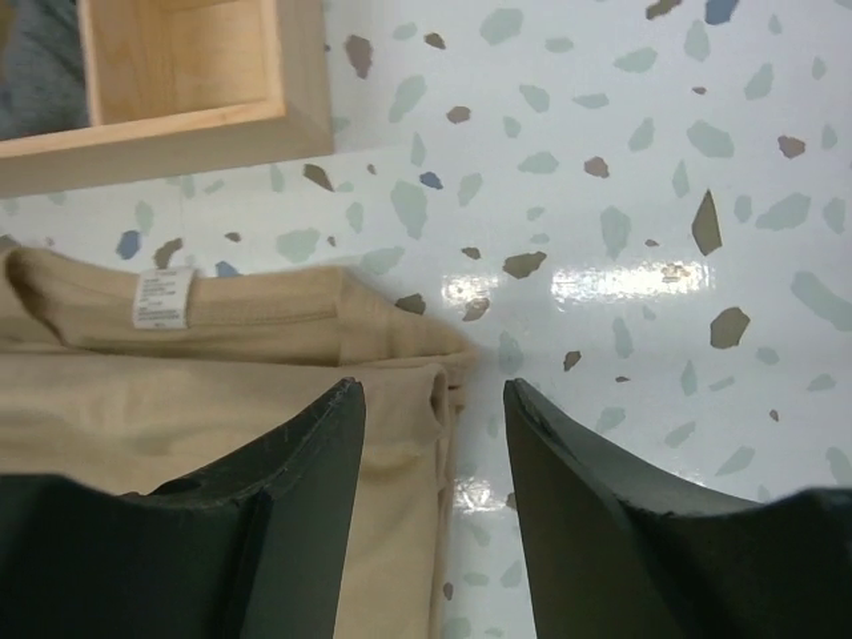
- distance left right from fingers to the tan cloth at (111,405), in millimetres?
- Estimate: 120 mm to the left.
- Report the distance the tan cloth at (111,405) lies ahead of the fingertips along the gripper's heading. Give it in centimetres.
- 2.0 cm.
